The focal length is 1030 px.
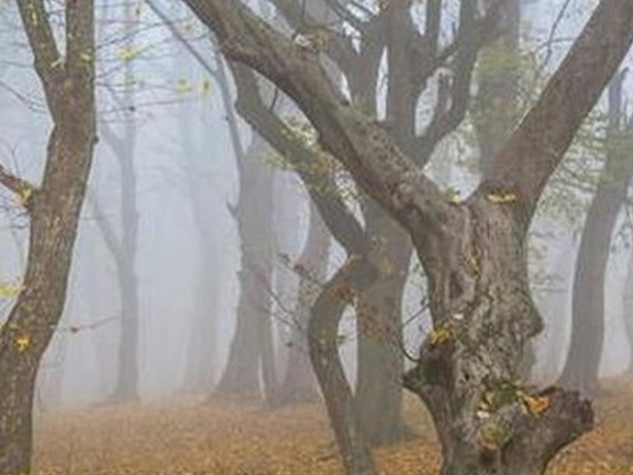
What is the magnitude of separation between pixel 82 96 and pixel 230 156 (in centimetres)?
3603

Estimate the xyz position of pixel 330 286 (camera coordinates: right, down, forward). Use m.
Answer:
(0.14, 0.52, 10.87)

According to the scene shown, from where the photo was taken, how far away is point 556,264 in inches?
1476

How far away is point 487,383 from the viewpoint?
6.87 metres

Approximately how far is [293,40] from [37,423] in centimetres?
1697

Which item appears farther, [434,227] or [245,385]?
[245,385]

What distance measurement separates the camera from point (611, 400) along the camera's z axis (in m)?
17.4

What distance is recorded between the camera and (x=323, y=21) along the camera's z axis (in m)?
18.3

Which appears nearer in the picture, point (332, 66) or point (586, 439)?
point (586, 439)

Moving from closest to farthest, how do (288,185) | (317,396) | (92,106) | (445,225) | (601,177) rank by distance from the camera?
(445,225)
(92,106)
(601,177)
(317,396)
(288,185)

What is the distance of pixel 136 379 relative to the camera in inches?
1193

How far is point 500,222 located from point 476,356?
1.17 metres

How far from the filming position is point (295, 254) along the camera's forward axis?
33.3 meters

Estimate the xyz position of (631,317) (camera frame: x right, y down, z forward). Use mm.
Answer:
(9158, 2321, 30143)

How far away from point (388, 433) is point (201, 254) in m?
26.0

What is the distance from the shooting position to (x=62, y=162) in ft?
31.9

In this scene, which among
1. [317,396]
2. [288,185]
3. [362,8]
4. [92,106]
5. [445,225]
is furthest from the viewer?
[288,185]

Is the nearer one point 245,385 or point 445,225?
point 445,225

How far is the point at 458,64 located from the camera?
41.6 ft

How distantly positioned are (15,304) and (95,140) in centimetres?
174

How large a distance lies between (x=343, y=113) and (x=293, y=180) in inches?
779

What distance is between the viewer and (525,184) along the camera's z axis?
8.09m

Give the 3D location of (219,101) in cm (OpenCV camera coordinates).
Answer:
(-419, -584, 4415)
